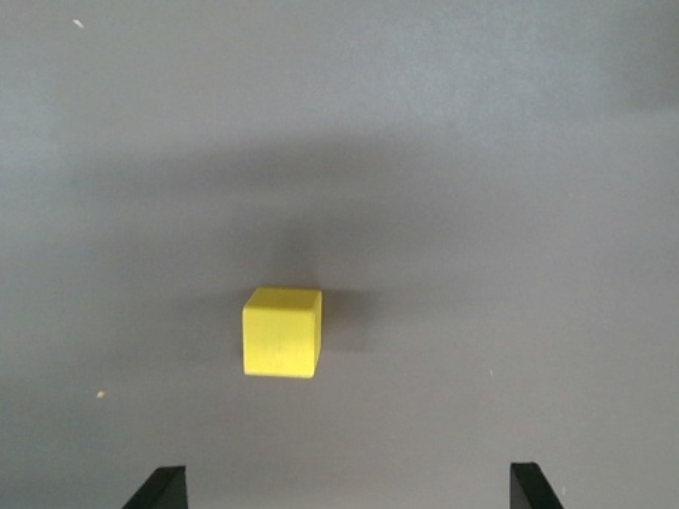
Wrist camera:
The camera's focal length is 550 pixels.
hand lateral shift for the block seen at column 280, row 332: 58 mm to the left
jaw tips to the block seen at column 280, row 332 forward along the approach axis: 210 mm
